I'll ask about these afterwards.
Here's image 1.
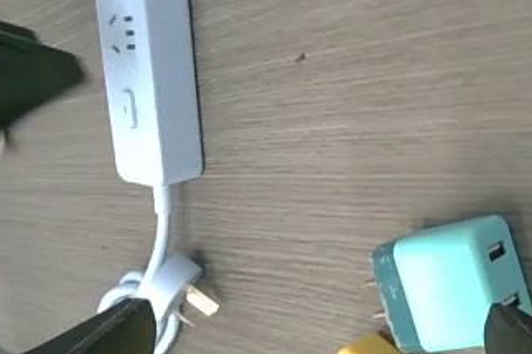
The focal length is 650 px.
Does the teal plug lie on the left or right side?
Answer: right
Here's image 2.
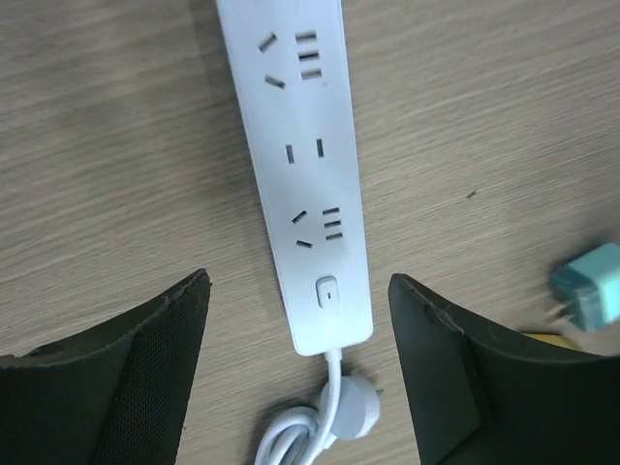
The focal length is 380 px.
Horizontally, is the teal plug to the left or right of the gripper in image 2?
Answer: right
